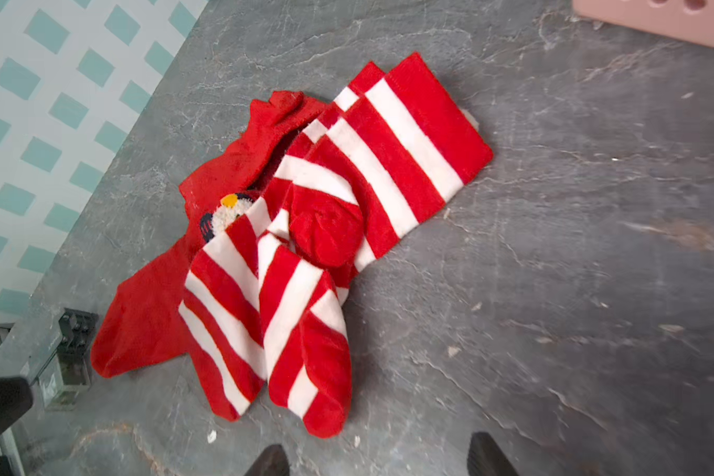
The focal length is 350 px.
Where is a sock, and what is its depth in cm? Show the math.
Pixel: (145, 336)
Opposite edges: (122, 373), (280, 91)
Size in pixels = √((280 − 122)² + (373 − 91)²) = 323 px
True size ≈ 24.5 cm
Distance = focal length × true size / size in pixels = 350 × 24.5 / 323 = 26.5 cm
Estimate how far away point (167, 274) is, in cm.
28.7
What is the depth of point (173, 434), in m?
0.248
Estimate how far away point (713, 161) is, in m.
0.154
